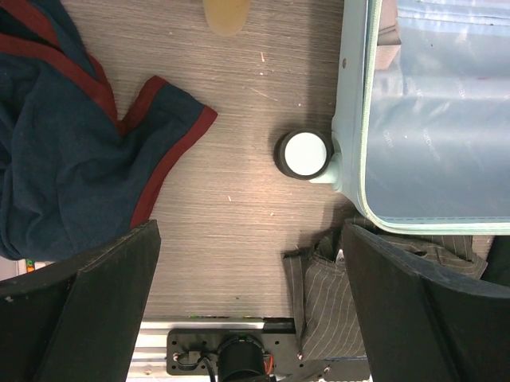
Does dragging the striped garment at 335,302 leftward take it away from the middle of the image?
no
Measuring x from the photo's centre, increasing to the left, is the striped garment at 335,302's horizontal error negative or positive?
negative
